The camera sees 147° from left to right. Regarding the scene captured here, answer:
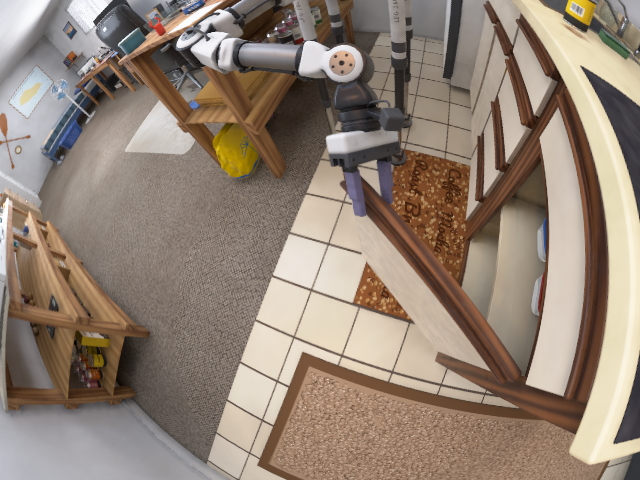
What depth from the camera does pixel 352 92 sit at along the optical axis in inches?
11.91

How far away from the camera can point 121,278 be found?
1372mm

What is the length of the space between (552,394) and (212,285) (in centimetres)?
132.5

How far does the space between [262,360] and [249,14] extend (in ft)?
4.01

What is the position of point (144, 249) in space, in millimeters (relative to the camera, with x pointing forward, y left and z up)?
(1394, 1179, -64)

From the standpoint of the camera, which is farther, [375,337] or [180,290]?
[180,290]

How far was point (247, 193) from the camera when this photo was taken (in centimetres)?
133.1

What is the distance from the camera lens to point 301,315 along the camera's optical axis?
1052mm

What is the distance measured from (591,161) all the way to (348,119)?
35.9 cm

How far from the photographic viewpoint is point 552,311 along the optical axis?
23.4cm

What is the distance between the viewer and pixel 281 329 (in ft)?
3.44

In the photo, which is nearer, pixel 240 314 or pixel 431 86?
pixel 240 314

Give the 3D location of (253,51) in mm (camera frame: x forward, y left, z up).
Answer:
(325, 111, 315)

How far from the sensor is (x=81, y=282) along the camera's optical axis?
3.995 ft

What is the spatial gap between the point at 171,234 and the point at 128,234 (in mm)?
520

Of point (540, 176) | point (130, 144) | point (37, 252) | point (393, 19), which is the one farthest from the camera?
point (130, 144)

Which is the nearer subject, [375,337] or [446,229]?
[375,337]

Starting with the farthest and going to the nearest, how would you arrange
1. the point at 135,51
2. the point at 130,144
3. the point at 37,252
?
the point at 130,144
the point at 37,252
the point at 135,51

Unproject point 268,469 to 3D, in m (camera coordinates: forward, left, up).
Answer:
(0.811, 0.243, -1.085)

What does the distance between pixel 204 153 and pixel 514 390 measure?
1902mm

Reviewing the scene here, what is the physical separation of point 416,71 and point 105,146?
351.2cm

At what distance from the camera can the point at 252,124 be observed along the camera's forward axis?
2.954 ft

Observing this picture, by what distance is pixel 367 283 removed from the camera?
40.60 inches
